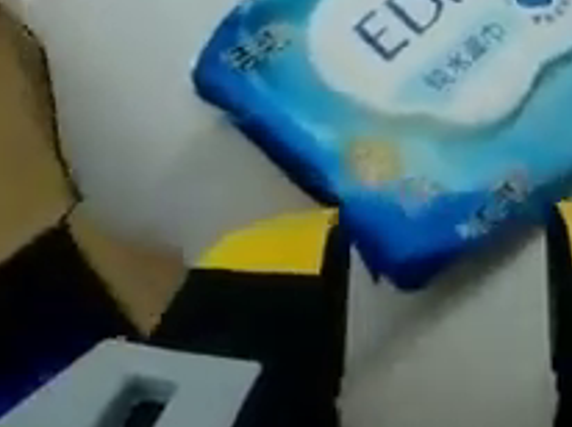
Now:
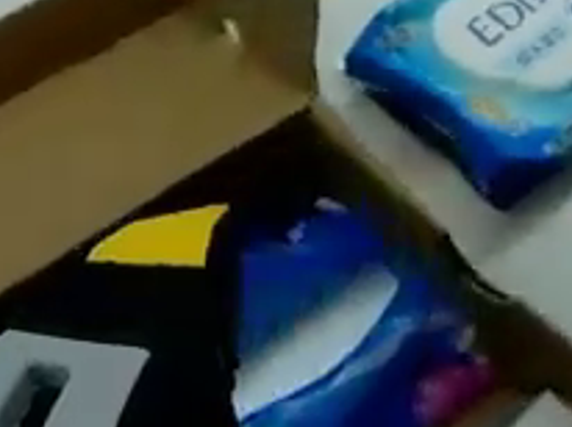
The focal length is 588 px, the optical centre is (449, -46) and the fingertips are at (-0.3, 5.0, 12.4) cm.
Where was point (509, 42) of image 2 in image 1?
[417, 54]
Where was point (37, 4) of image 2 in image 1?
out of view
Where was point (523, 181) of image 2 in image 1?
[432, 266]
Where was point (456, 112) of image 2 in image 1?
[331, 169]
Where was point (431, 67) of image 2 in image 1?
[303, 96]
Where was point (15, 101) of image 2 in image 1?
out of view
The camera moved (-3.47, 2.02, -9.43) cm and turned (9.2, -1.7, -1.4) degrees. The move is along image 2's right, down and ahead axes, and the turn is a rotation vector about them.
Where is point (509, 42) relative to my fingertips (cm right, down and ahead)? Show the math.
Same point in image 1: (417, 54)
Lens distortion: small
Without the rotation = (417, 54) rotated by (-9.2, 1.7, 1.4) degrees = (430, 154)
Disparity in y = 154 - 42 = 112 px
Pixels from centre = 154 - (-46) = 200 px
Depth = (focal length * move down - pixels from centre * move ahead) / disparity = (588 * 2.02 - 200 * (-9.43)) / 112 = (1187.76 - (-1886)) / 112 = 3073.76 / 112 = 27.4 cm
Right of the camera = (x - centre x) * depth / focal length = (509 - 449) * 27.4 / 588 = 2.8 cm
Down from the camera = (y - centre y) * depth / focal length = (42 - (-46)) * 27.4 / 588 = 4.1 cm
Offset = (right, down, depth) - fingertips = (2.8, 4.1, 27.4) - (-0.3, 5.0, 12.4) = (3.1, -0.9, 15.0) cm
Would closing now pinch that exact spot? no
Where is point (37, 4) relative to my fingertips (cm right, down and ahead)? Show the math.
Same point in image 1: out of view, so can't triangulate
Depth: about 24.1 cm
Right of the camera: about -20.6 cm
Down from the camera: about 2.5 cm
Offset = (right, down, depth) - fingertips = (-20.6, 2.5, 24.1) - (-0.3, 5.0, 12.4) = (-20.3, -2.5, 11.7) cm
Would closing now pinch that exact spot? no
